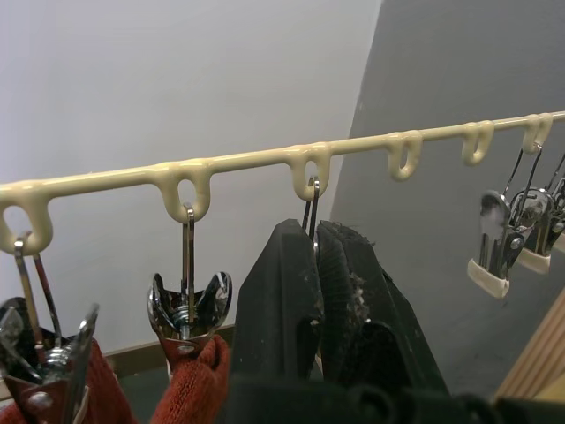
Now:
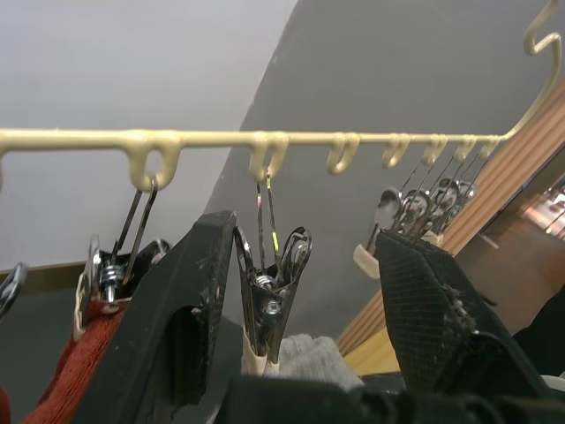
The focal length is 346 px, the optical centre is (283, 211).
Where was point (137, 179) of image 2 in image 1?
moved
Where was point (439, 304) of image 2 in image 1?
on the gripper
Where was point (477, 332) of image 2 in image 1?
on the gripper
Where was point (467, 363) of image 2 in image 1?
on the gripper
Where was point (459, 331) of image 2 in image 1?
on the gripper
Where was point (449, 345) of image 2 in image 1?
on the gripper
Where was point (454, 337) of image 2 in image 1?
on the gripper
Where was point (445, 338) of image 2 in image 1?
on the gripper
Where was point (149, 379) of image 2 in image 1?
on the gripper
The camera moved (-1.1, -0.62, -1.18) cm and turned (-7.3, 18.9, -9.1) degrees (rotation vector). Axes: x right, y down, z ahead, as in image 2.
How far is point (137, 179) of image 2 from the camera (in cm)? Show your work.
Same point in image 1: it moved, so can't triangulate
Depth ~ 11.7 cm
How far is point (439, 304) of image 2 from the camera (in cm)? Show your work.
Same point in image 1: it moves with the camera, so can't triangulate
Depth ~ 6.9 cm
